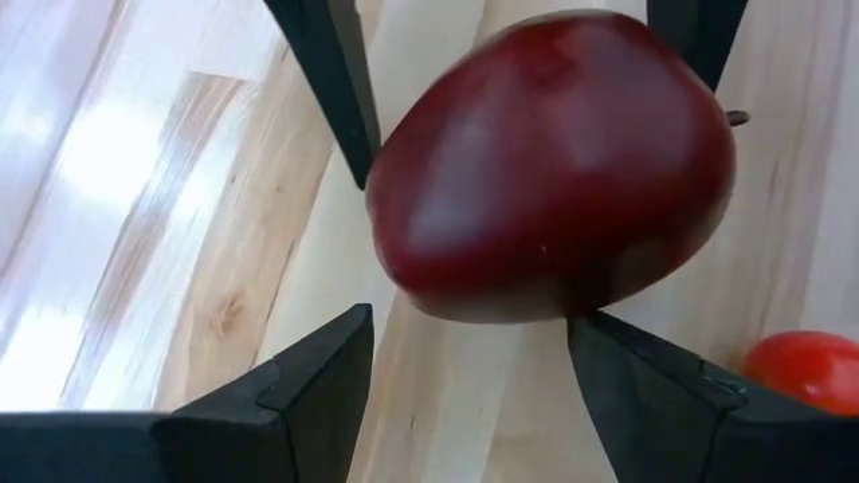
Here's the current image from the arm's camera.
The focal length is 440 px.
In this image, is the red tomato seen at 800,362 less than 4 centimeters from the tips of the fingers?
A) No
B) Yes
A
What offset, measured in the gripper's frame, separates the fingertips from the apple seen at 550,183?
A) 1.1 centimeters right, 3.9 centimeters down, 1.9 centimeters back
B) 1.1 centimeters right, 3.9 centimeters up, 1.9 centimeters back
B
